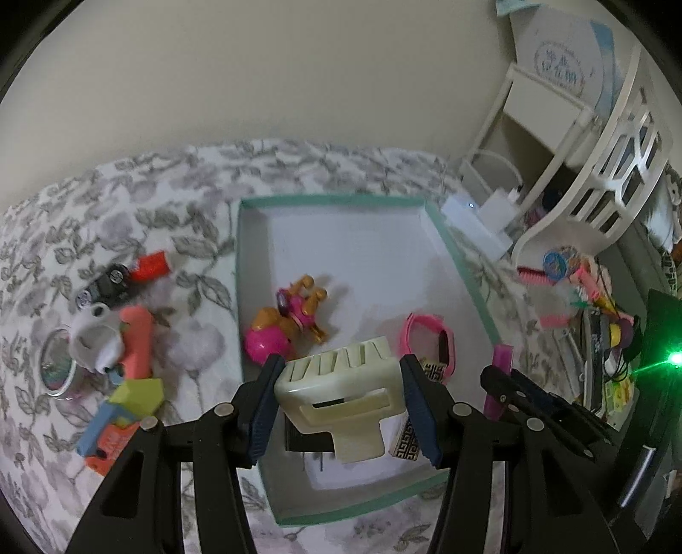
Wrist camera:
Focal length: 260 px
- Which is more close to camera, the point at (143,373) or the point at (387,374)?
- the point at (387,374)
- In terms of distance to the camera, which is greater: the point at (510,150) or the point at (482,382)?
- That's the point at (510,150).
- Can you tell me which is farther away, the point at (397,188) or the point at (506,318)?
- That's the point at (397,188).
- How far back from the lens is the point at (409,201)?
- Roughly 30.9 centimeters.
